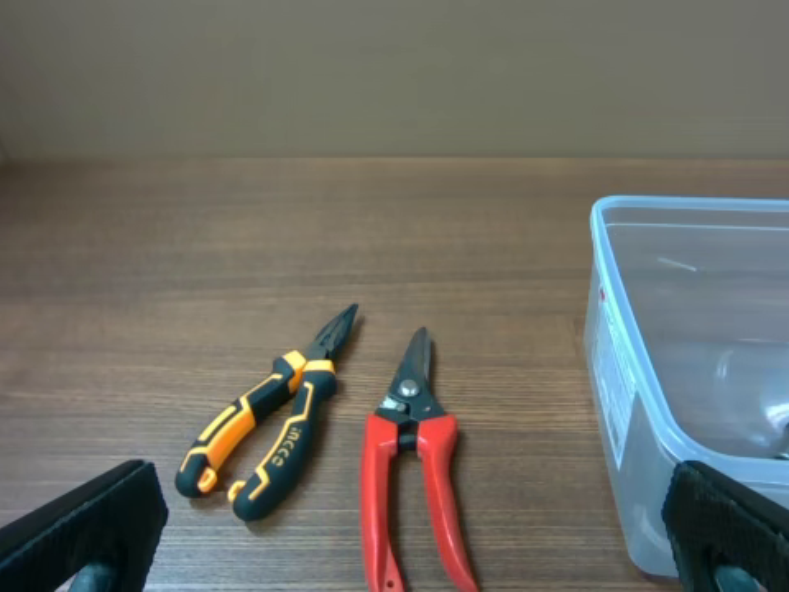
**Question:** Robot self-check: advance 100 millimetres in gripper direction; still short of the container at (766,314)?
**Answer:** Yep

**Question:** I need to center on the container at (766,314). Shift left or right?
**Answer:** right

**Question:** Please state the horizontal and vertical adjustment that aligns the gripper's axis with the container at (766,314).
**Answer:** 219 millimetres to the right / 84 millimetres down

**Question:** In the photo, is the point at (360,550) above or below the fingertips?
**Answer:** Below

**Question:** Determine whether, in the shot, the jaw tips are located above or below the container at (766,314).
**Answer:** Below

